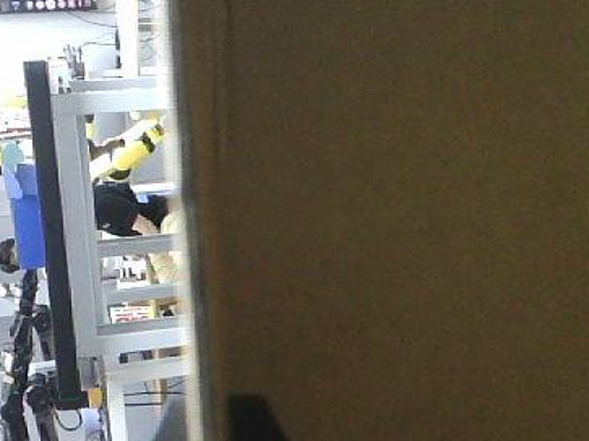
Question: Quick one: depth of point (20,33), in feet? A rough figure will do.
Answer: 19 feet

Question: Quick one: depth of point (26,438), in feet? A rough figure will do.
Answer: 8 feet

Question: Quick one: depth of point (7,31), in feet? A rough figure will do.
Answer: 19 feet

Question: Quick one: depth of point (77,5), in feet? A rough figure will do.
Answer: 19 feet

